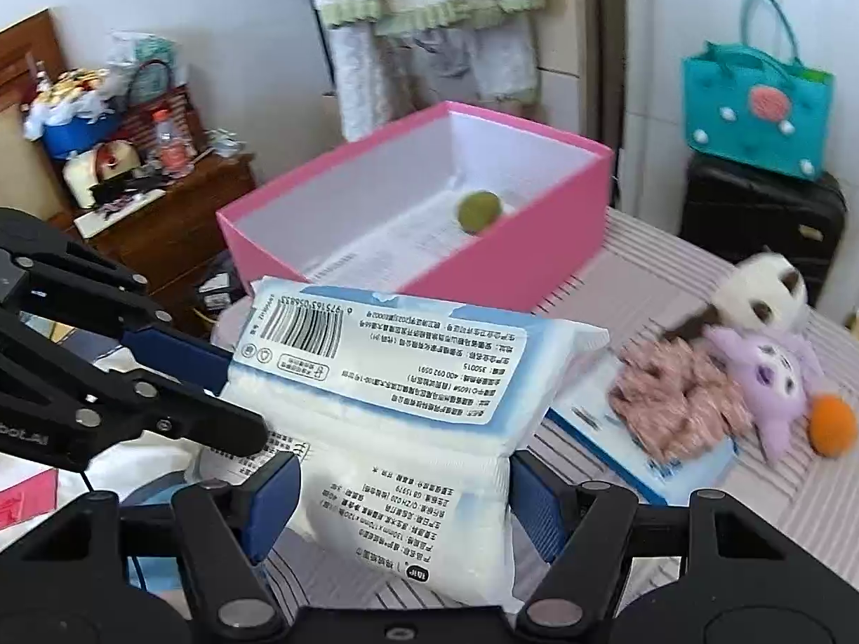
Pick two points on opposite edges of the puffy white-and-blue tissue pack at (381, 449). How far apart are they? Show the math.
True size ≈ 8.6 cm
Edges: (343, 555), (436, 300)
Size in the image = √((436 - 343)² + (555 - 300)²) = 271 px
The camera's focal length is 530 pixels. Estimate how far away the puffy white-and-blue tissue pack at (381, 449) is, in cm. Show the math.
Depth = focal length · true size / size in the image = 530 · 8.6 / 271 = 16.8 cm
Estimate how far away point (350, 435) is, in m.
0.161
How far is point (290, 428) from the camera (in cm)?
17.2
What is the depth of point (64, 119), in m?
0.943
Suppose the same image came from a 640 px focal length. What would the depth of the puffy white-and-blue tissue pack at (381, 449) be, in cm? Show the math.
Depth = focal length · true size / size in the image = 640 · 8.6 / 271 = 20.3 cm
